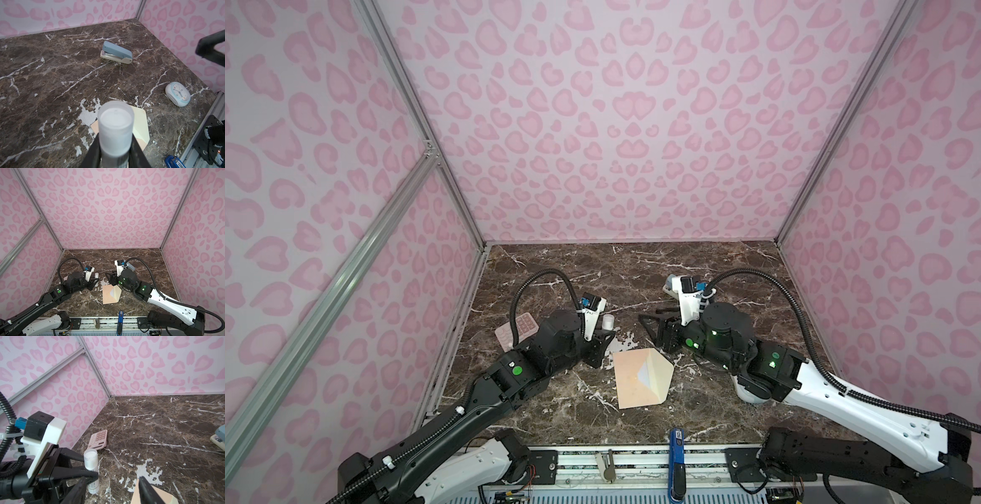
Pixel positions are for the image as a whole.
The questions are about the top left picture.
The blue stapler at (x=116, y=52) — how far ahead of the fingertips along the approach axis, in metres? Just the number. 0.371
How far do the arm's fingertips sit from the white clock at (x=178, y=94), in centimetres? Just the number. 40.4
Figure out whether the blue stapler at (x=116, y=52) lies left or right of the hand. right
